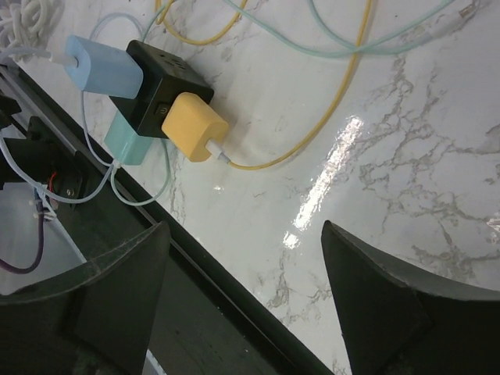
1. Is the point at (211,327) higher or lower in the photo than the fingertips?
The point at (211,327) is lower in the photo.
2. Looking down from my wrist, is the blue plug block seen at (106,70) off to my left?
Yep.
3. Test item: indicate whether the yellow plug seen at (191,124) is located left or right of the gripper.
Relative to my fingers, the yellow plug seen at (191,124) is on my left.
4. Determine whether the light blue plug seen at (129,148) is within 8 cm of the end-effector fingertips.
Nope.
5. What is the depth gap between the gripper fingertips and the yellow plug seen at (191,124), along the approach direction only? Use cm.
Projected onto the approach axis, the distance from the fingertips to the yellow plug seen at (191,124) comes to 11.7 cm.
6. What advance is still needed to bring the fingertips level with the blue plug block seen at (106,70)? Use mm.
Only counting the approach direction, the blue plug block seen at (106,70) is forward of the fingertip plane by 123 mm.
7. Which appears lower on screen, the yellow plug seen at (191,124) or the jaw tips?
In the picture, the jaw tips appear lower than the yellow plug seen at (191,124).
